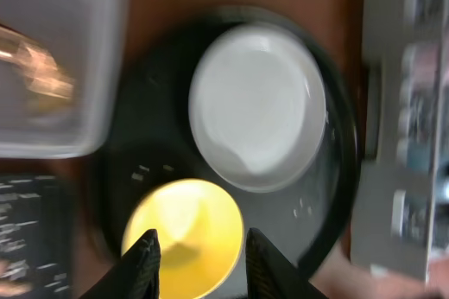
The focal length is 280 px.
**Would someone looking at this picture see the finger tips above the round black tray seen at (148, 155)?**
no

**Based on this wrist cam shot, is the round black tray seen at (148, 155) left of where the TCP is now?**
yes

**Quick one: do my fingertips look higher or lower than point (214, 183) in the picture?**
lower

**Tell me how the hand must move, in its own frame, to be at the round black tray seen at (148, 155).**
left 0.060 m, down 0.069 m, forward 0.188 m

